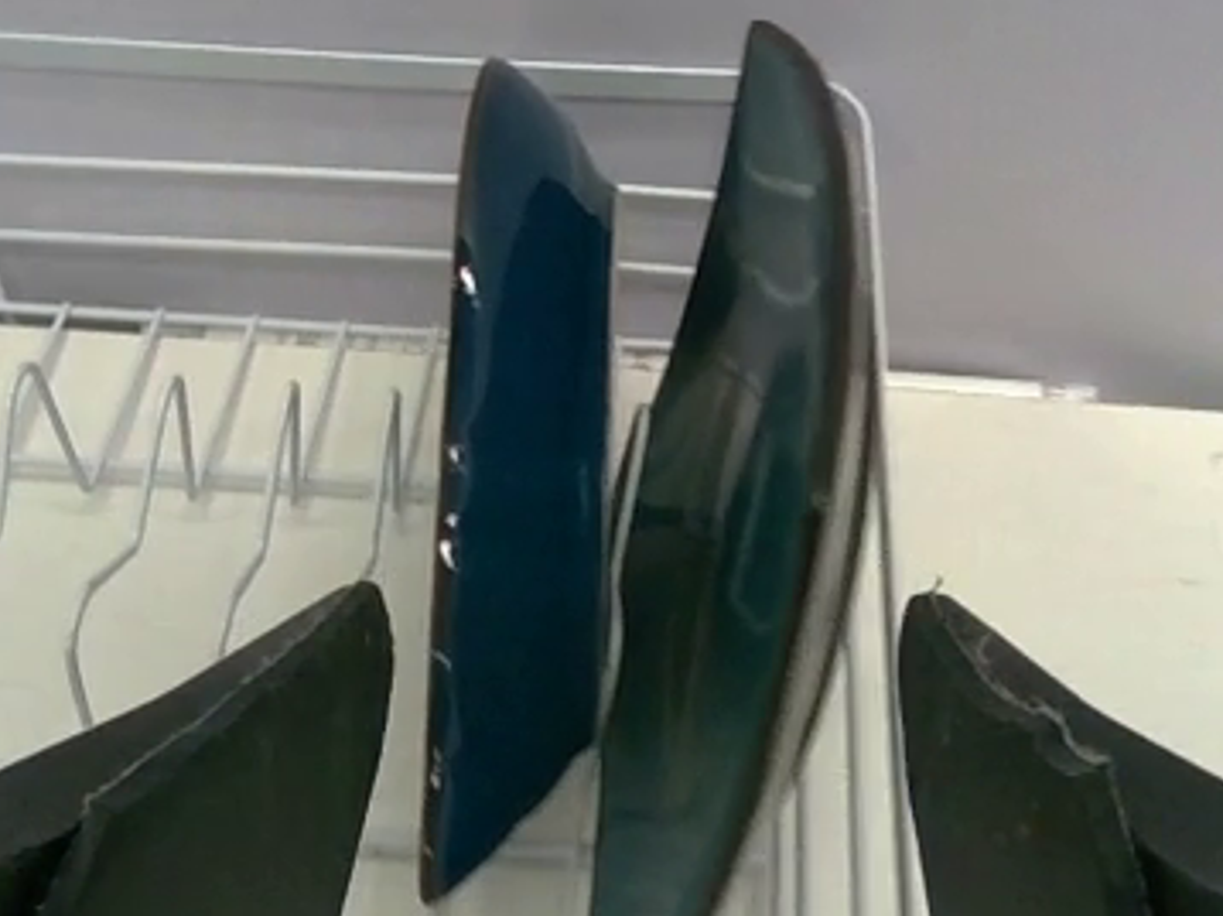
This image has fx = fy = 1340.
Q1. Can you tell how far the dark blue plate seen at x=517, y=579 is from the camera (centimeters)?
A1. 24.8 cm

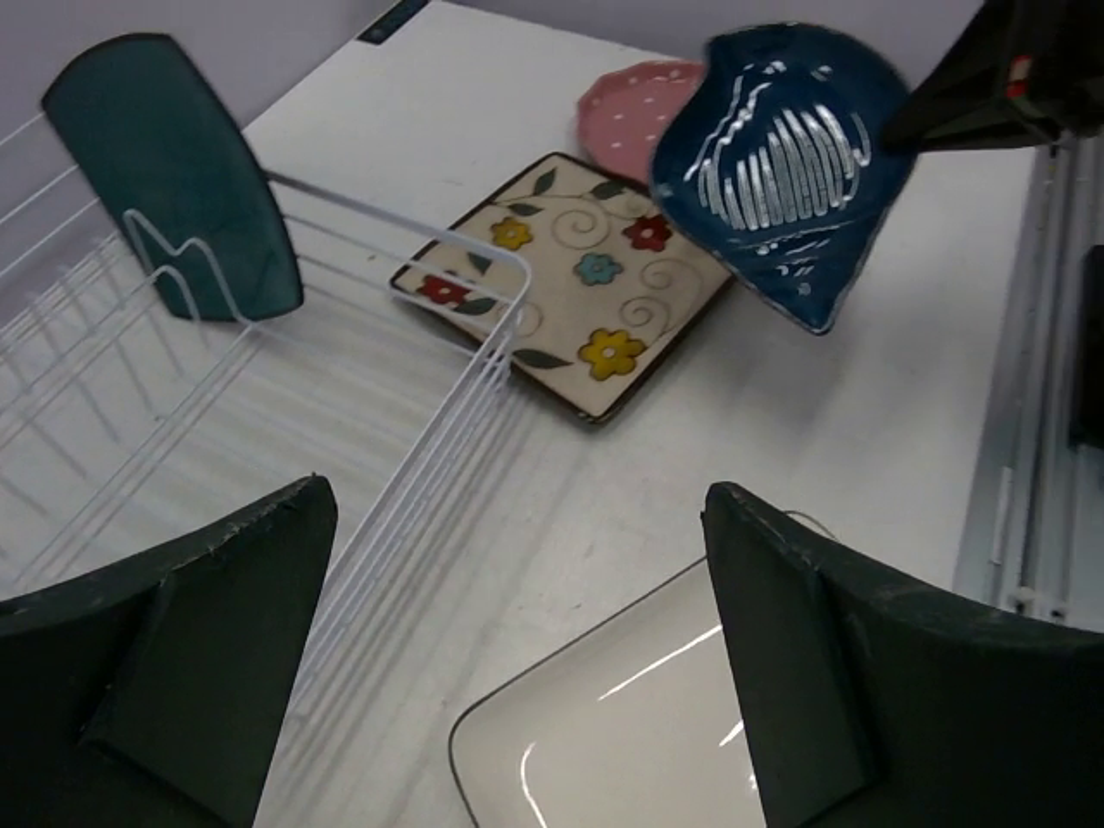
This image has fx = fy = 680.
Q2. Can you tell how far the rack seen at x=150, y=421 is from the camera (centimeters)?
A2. 48.5 cm

